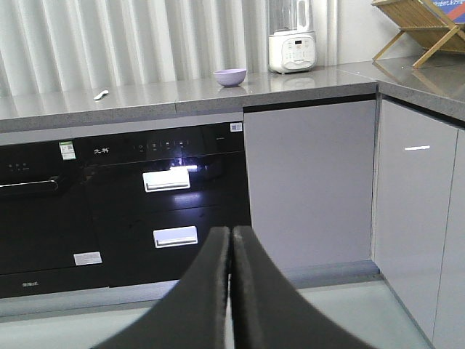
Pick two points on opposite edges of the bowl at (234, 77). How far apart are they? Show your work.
Real span ≈ 11.4 cm
Edge pixels: (216, 79), (245, 77)
Span in pixels = sqrt((245 - 216)^2 + (79 - 77)^2) = 29 px
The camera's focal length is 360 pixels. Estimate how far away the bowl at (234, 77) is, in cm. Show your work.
Depth = focal length * real span / span in pixels = 360 * 11.4 / 29 = 141.5 cm
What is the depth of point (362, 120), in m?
1.274
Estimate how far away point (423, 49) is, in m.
1.824
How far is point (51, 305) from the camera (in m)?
1.506
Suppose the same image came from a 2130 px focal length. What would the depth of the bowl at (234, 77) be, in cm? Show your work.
Depth = focal length * real span / span in pixels = 2130 * 11.4 / 29 = 837.3 cm
